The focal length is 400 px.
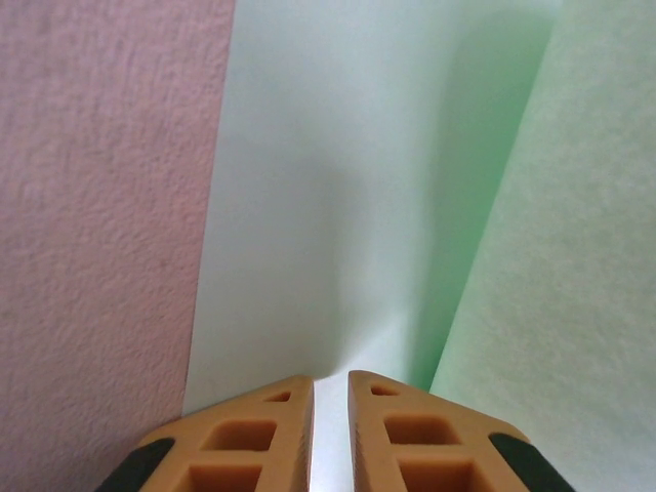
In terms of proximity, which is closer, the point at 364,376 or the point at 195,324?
the point at 195,324

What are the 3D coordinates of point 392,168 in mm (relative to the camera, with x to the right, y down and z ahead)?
(14, -15, 79)

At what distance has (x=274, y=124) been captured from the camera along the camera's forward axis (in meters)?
0.057

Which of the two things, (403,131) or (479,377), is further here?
(479,377)

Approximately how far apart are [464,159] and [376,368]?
61 mm

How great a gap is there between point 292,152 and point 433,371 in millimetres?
108

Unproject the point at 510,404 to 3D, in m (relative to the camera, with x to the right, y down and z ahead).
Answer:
(0.045, 0.039, 0.095)

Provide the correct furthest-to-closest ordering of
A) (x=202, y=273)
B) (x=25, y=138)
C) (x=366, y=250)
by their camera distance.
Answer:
(x=366, y=250)
(x=202, y=273)
(x=25, y=138)

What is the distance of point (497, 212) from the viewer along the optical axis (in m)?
0.095

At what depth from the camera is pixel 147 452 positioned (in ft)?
0.199

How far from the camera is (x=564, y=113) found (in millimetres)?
79

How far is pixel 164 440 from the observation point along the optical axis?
0.064 meters

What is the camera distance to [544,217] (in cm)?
8.4

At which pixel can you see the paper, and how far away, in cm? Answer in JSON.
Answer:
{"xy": [338, 206], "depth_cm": 7.4}

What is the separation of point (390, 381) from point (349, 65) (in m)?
0.061

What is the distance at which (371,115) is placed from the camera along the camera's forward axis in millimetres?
69

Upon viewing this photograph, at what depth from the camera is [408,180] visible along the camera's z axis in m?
0.085

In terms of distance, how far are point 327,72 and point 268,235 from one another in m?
0.027
